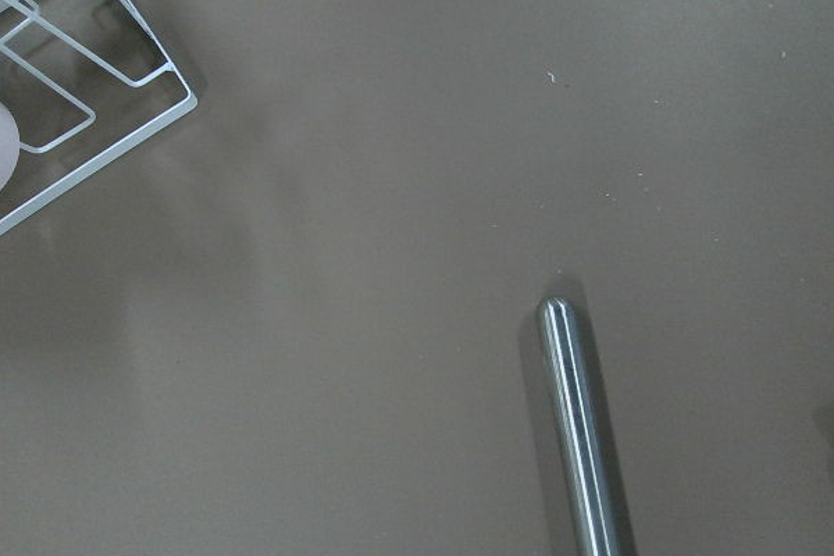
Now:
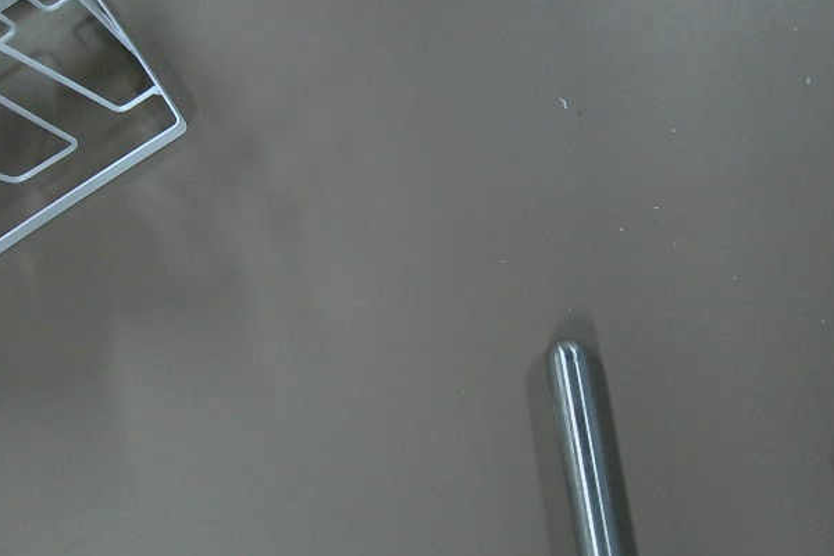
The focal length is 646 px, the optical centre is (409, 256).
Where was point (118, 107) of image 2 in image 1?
[134, 82]
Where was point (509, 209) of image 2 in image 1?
[501, 176]
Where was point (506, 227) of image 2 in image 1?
[498, 193]
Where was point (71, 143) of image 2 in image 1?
[90, 116]
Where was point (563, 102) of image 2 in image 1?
[551, 76]
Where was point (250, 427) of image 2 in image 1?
[257, 381]
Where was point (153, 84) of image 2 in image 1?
[166, 61]
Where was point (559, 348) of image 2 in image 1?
[549, 304]
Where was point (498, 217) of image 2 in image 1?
[490, 184]
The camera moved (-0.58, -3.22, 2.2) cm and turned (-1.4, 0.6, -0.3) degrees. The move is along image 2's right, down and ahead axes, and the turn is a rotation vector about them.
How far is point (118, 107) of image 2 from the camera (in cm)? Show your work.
In image 1: (134, 82)
Lens distortion: small
With the camera's turn undone = (134, 82) rotated by (1.4, -0.6, 0.3) degrees = (125, 63)
Parallax in y = 63 − 107 = -44 px
Pixels from centre = 63 − 256 = -193 px
Depth = (focal length × move down − pixels from centre × move ahead) / parallax = (646 × (-3.22) − (-193) × 2.2) / (-44) = (-2080.12 − (-424.6)) / (-44) = -1655.52 / (-44) = 37.6 cm
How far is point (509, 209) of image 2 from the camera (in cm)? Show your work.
In image 1: (501, 176)
Lens distortion: small
With the camera's turn undone = (501, 176) rotated by (1.4, -0.6, 0.3) degrees = (495, 161)
Parallax in y = 161 − 209 = -48 px
Pixels from centre = 161 − 256 = -95 px
Depth = (focal length × move down − pixels from centre × move ahead) / parallax = (646 × (-3.22) − (-95) × 2.2) / (-48) = (-2080.12 − (-209)) / (-48) = -1871.12 / (-48) = 39.0 cm
